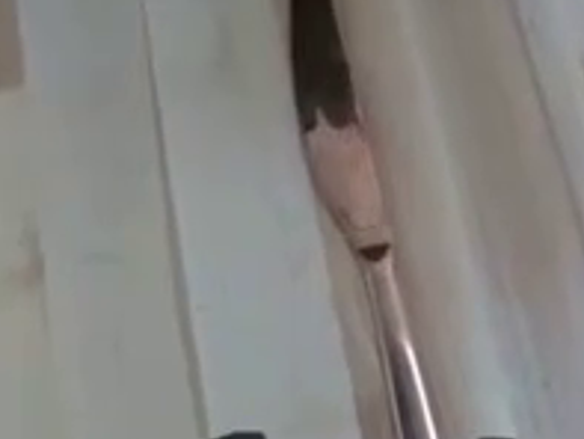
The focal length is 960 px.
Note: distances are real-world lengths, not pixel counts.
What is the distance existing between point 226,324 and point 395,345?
5.1 cm

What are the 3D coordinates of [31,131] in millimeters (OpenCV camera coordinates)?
(-86, -28, 319)

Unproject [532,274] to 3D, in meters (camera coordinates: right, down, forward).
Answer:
(0.072, 0.017, 0.289)

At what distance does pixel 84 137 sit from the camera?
0.317 m

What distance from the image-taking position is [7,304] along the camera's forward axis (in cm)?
29.6

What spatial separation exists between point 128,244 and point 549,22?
154mm

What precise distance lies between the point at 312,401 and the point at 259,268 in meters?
0.045

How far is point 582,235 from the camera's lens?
0.293 m

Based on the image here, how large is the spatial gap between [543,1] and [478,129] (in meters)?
0.052

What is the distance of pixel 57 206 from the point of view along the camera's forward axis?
308mm

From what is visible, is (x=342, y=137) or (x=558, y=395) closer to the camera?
(x=558, y=395)

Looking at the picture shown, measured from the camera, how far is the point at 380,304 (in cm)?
28.8

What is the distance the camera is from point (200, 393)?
0.281 metres

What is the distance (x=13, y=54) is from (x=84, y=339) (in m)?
0.105

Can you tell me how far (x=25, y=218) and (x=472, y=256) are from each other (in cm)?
14.0

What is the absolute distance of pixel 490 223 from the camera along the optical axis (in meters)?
0.296

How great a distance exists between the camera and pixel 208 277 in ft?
0.969

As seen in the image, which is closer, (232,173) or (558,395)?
(558,395)

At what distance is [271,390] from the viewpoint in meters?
0.280

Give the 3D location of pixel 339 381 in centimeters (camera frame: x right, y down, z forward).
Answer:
(1.4, 4.8, 28.0)
